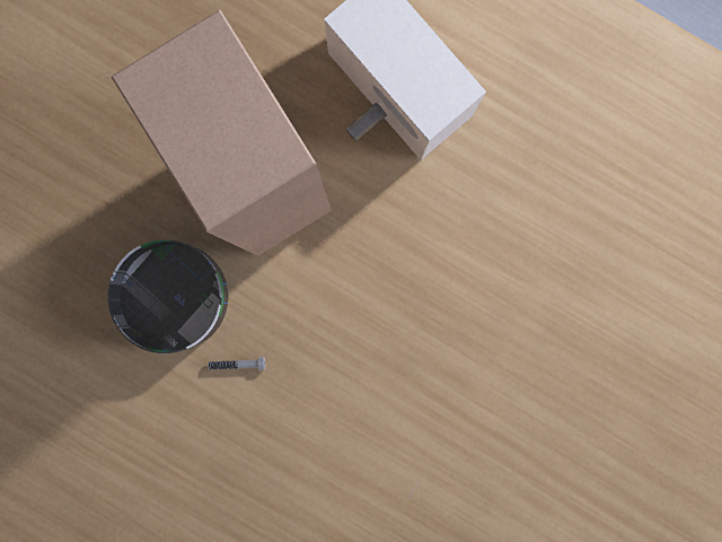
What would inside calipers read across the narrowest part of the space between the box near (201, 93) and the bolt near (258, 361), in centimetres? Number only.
6
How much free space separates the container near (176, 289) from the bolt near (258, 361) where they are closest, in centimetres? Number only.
1
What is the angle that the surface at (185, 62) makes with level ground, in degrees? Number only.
0
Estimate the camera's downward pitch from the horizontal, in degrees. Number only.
88
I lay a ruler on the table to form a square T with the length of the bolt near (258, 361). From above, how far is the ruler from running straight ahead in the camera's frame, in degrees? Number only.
2
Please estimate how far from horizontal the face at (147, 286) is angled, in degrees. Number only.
0
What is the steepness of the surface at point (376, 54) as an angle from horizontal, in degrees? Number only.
0
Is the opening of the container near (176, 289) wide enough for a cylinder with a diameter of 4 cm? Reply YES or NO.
YES
